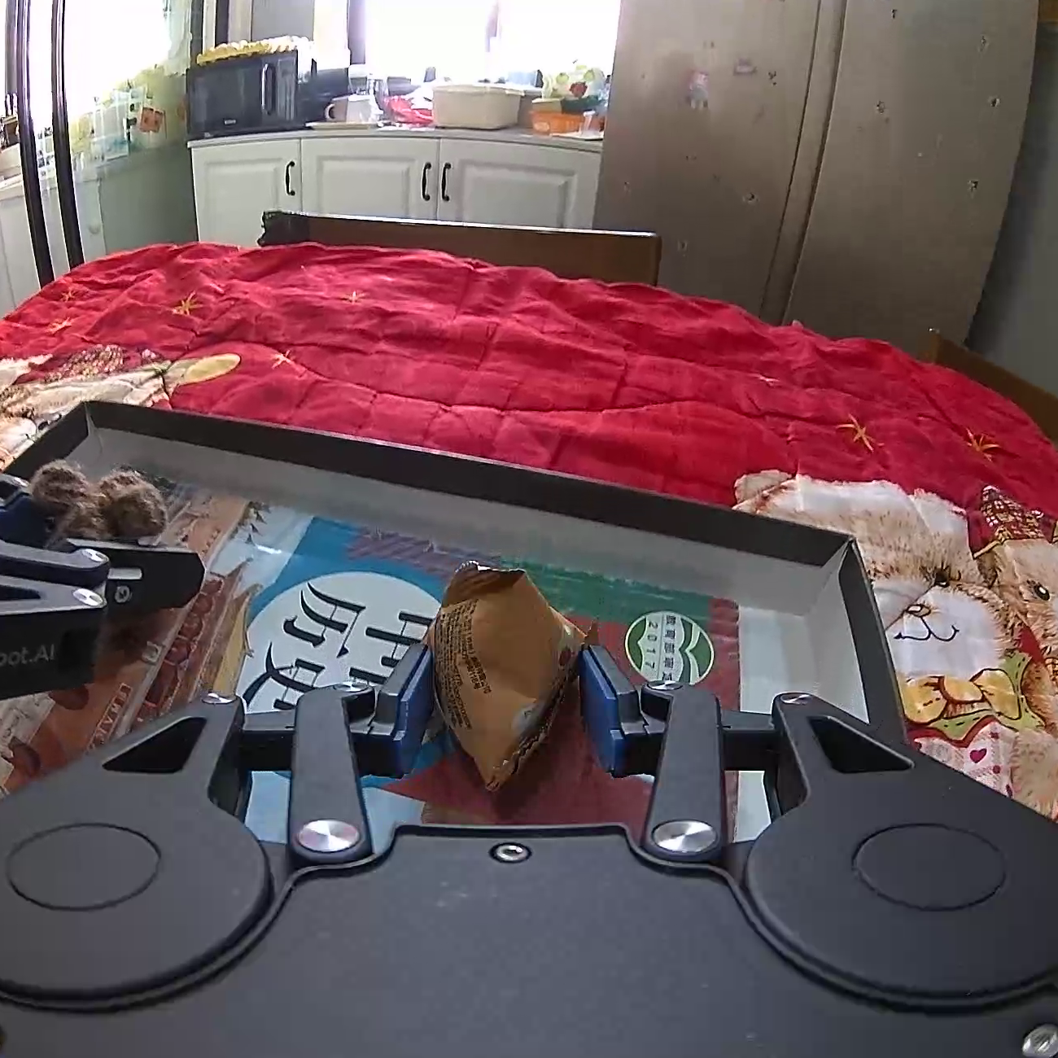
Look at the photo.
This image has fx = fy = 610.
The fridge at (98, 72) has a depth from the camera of 118.2 cm.
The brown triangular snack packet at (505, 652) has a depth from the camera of 12.5 cm.
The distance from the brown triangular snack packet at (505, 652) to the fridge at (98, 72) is 218.3 cm.
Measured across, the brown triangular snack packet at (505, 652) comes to 3.0 cm.
